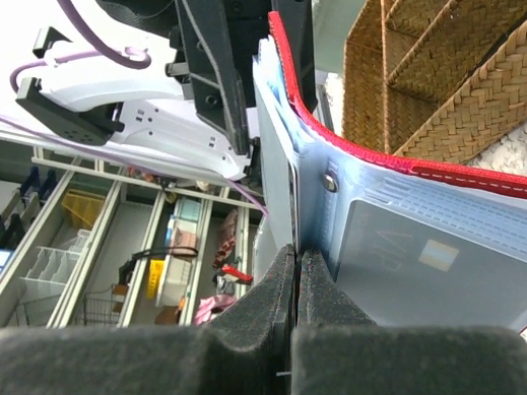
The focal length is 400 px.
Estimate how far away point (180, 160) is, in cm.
94.7
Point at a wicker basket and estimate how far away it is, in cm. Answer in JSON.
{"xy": [453, 100], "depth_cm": 26.1}
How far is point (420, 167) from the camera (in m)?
0.103
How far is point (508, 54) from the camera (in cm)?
22.6
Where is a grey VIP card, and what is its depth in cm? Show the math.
Pixel: (412, 274)
Edges: (341, 251), (517, 316)
Size in the image = sqrt((517 - 341)**2 + (316 - 251)**2) = 188 px
Physical size ~ 5.6 cm
Depth = focal length * physical size / size in the image = 400 * 5.6 / 188 = 11.9 cm
